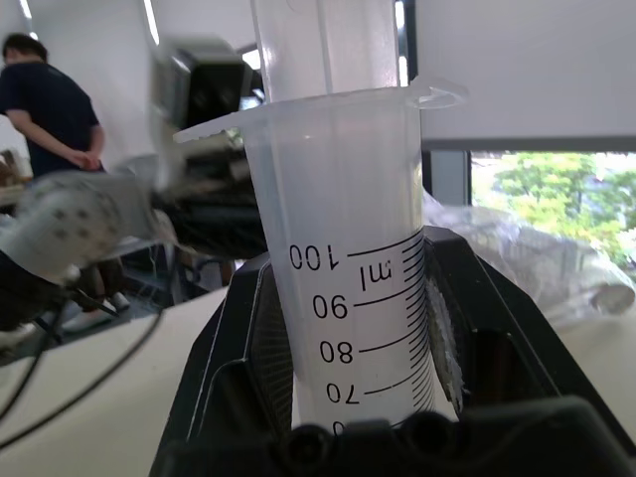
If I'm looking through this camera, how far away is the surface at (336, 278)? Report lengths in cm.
7.5 cm
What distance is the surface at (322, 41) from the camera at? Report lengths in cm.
6.9 cm
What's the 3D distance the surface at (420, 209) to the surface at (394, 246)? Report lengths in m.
0.011 m
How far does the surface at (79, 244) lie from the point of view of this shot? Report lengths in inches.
9.8 in
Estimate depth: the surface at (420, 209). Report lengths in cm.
7.9 cm
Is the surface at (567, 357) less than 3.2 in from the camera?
yep
